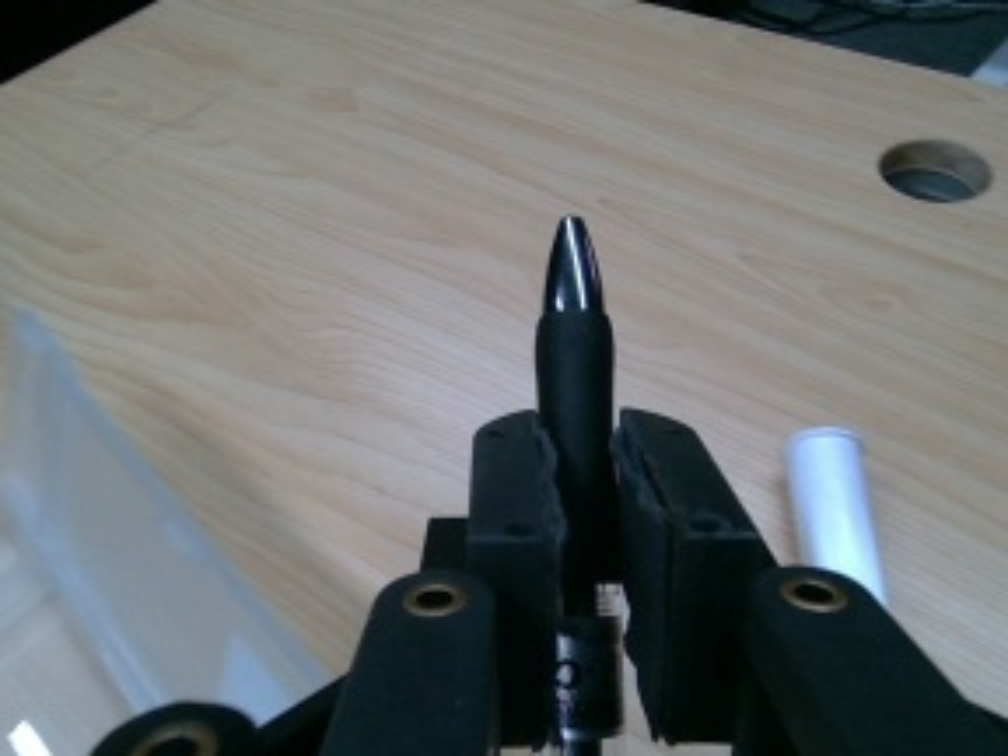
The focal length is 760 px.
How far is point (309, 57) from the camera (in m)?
0.49
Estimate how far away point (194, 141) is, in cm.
44.3
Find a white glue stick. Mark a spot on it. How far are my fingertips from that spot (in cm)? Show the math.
Where the fingertips would meet: at (577, 464), depth ≈ 11.2 cm
White glue stick: at (834, 540), depth ≈ 22.7 cm
Ahead = object depth − fingertip depth = 22.7 − 11.2 = 11.5 cm
Right of the fingertips ≈ 8.6 cm
Down from the fingertips ≈ 3.0 cm
Distance = √(ahead² + right² + down²) = √(11.5² + 8.6² + 3.0²) = 14.7 cm
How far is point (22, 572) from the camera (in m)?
0.28
